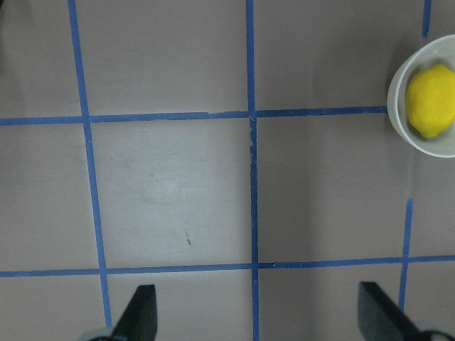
To center the bowl at column 439, row 51 on the gripper's axis, what sideways and vertical motion is required? Measure in cm.
27 cm right / 19 cm up
After going 56 cm forward, am I still short of the bowl at column 439, row 51? Yes or no?
No
